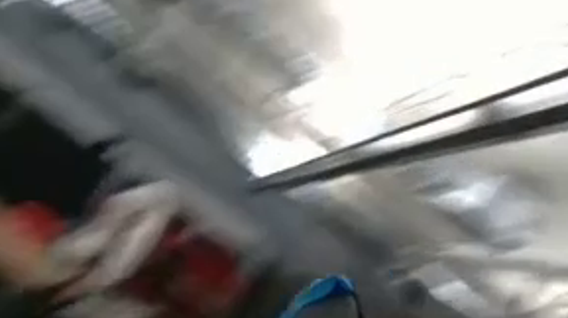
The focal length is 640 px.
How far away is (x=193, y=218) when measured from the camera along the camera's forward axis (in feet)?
15.592

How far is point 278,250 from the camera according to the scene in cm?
496.0

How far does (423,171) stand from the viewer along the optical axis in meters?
4.437

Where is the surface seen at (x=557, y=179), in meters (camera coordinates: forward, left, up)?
(3.836, -1.672, -0.129)

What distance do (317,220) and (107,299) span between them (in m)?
2.553

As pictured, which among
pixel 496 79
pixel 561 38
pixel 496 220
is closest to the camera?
pixel 561 38

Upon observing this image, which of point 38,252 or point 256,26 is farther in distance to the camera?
point 256,26

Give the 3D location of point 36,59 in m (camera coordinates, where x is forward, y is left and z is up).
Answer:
(4.490, 1.713, 0.681)

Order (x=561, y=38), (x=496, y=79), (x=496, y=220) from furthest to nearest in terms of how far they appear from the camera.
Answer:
(x=496, y=220) > (x=496, y=79) > (x=561, y=38)

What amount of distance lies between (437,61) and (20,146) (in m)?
2.861

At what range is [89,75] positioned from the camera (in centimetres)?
459.6

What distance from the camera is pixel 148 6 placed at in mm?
4637

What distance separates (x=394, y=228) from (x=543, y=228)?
1.226 meters

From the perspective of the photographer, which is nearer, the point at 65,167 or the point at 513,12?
the point at 513,12

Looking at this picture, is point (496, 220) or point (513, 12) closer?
point (513, 12)

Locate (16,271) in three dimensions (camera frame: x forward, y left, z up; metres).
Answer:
(2.645, 1.112, -0.474)

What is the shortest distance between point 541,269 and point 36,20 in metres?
3.885

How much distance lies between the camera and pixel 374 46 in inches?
150.66

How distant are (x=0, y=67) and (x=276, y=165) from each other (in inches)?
81.05

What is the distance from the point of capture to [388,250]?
5167 millimetres

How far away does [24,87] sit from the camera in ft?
14.665

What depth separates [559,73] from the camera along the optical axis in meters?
1.721

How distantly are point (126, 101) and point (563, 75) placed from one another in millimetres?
3523
